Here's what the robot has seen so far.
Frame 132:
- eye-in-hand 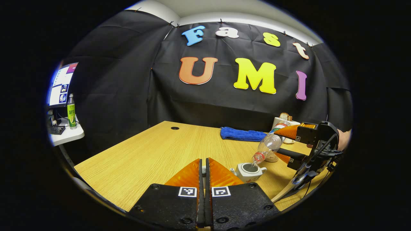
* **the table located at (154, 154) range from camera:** 11.7 inches
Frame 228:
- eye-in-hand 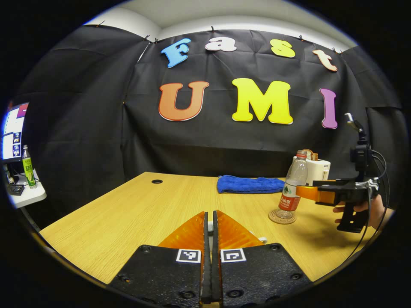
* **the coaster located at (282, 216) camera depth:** 12.0 inches
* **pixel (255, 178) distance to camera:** 28.2 inches
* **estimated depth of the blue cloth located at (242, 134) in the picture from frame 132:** 22.7 inches
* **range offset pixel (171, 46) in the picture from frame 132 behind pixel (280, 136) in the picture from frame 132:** 20.8 inches
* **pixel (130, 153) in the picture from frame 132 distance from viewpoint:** 10.2 inches
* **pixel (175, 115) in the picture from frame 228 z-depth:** 29.9 inches
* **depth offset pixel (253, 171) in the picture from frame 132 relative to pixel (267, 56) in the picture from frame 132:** -16.7 inches
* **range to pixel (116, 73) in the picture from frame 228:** 24.6 inches
